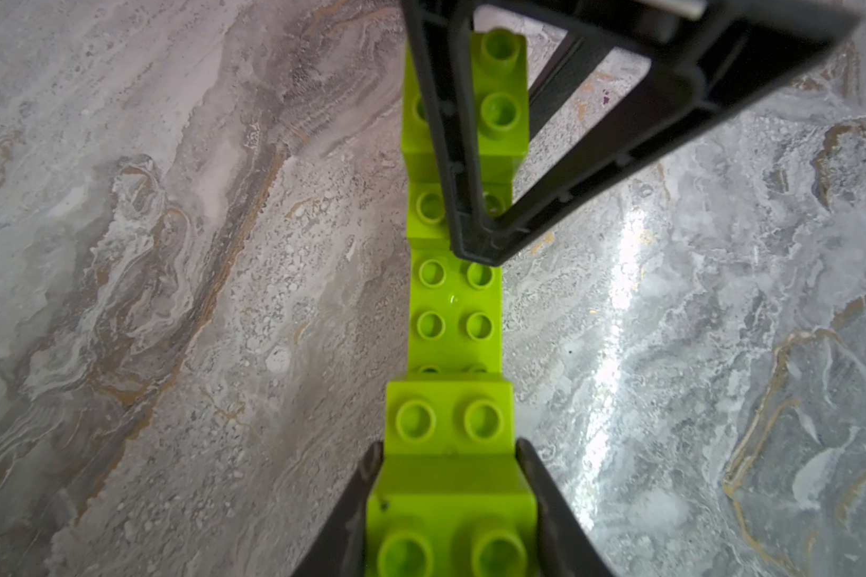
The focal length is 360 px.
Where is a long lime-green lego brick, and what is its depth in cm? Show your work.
Pixel: (449, 508)
Edge pixels: (366, 516), (536, 516)
Apparent size = 536 − 366 = 170 px
Actual size ≈ 3.2 cm
Distance from the camera = focal length × actual size / apparent size = 360 × 3.2 / 170 = 6.8 cm
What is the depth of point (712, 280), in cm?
16.6
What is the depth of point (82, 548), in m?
0.14
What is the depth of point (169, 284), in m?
0.16
